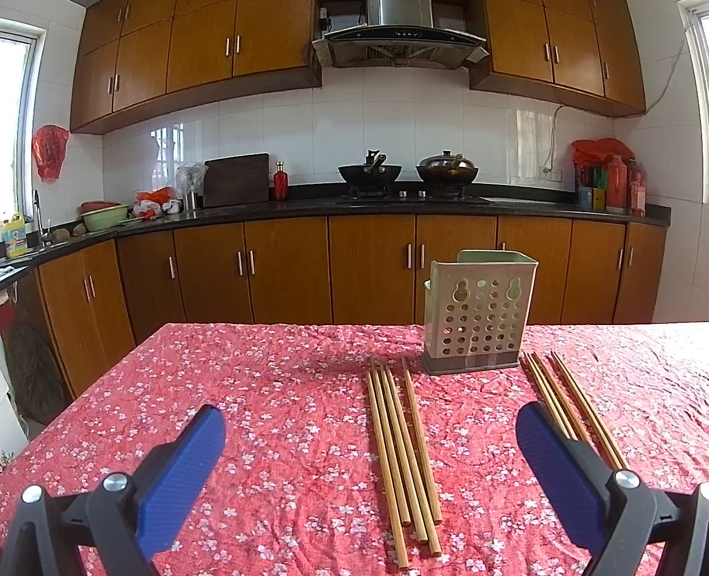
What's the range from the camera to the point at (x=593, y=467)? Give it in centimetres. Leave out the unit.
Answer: 6.3
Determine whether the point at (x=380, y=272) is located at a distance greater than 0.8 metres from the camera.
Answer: Yes
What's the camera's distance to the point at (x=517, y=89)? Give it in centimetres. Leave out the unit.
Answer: 167.3
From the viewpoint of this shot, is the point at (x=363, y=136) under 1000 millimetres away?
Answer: No
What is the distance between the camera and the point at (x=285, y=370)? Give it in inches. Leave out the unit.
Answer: 17.6
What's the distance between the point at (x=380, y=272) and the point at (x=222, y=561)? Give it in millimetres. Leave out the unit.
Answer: 1435
